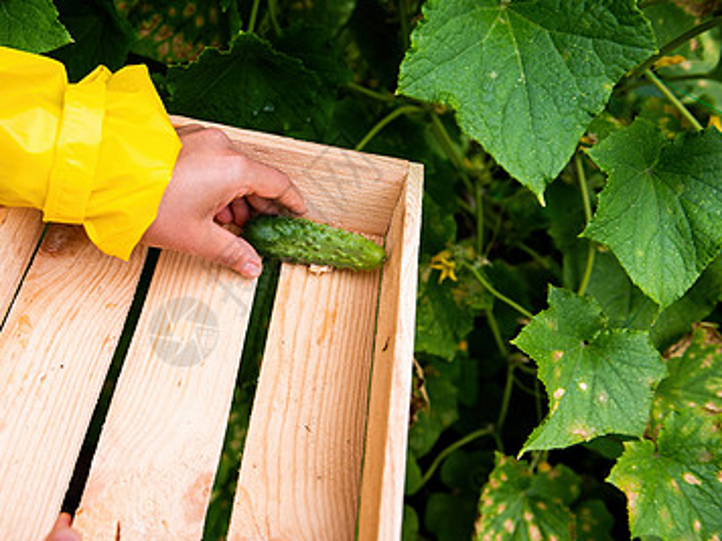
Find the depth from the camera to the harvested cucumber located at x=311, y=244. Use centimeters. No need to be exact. approx. 75 centimetres
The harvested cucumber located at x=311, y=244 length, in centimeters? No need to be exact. approx. 10 centimetres
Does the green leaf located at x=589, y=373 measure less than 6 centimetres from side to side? no
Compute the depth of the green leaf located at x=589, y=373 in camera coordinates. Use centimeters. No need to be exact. approx. 74 centimetres
